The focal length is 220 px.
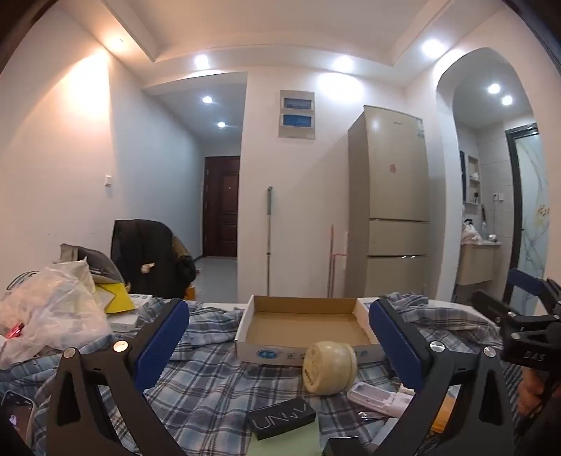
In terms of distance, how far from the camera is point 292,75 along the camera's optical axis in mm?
1753

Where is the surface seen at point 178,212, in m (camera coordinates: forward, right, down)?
(3.259, -1.669, -0.268)

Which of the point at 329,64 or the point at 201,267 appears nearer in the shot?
the point at 329,64

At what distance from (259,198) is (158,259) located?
948 mm

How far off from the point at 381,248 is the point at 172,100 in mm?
2995

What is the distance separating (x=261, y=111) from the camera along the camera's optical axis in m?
1.774

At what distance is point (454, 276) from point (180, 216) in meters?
3.813

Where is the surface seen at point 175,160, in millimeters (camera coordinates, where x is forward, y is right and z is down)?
(3022, -1647, -1073)

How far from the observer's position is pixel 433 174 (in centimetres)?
154.8

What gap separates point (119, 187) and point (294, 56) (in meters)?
2.138

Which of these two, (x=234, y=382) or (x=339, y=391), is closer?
(x=339, y=391)

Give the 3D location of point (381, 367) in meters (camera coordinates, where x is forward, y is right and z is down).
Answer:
(0.260, 0.158, 0.216)

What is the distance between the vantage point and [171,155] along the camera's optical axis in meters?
2.862

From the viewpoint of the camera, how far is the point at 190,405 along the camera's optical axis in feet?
0.580

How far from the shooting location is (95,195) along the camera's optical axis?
1.359 m

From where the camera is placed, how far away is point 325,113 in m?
1.778

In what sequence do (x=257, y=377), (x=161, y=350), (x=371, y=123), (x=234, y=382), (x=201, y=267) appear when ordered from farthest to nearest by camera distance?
1. (x=201, y=267)
2. (x=371, y=123)
3. (x=257, y=377)
4. (x=234, y=382)
5. (x=161, y=350)

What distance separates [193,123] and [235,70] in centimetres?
176.2

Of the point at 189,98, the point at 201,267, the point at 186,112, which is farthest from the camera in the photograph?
the point at 201,267

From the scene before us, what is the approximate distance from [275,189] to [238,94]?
1527 millimetres

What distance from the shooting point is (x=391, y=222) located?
4.381 feet

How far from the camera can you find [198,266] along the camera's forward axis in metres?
3.674

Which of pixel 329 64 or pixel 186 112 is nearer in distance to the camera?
pixel 329 64
